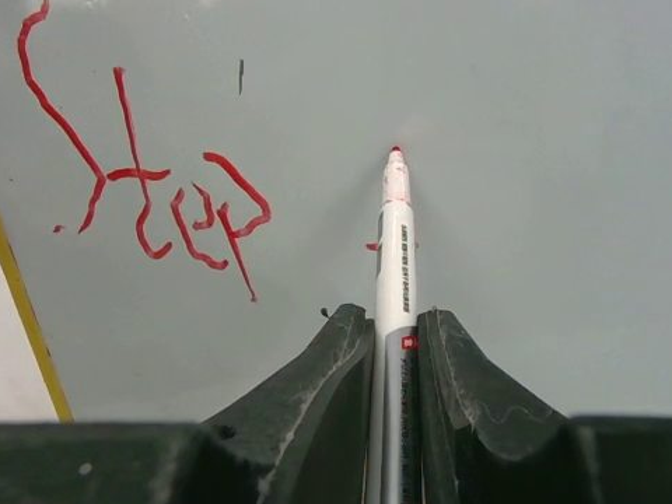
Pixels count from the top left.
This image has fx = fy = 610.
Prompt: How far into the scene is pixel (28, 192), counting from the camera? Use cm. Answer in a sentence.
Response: Seen from the camera, pixel (28, 192) lies at a depth of 23.1 cm.

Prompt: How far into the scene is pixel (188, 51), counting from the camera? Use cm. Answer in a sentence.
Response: Seen from the camera, pixel (188, 51) lies at a depth of 19.2 cm.

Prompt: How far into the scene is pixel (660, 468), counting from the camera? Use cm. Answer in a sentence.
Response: Seen from the camera, pixel (660, 468) lies at a depth of 2.9 cm.

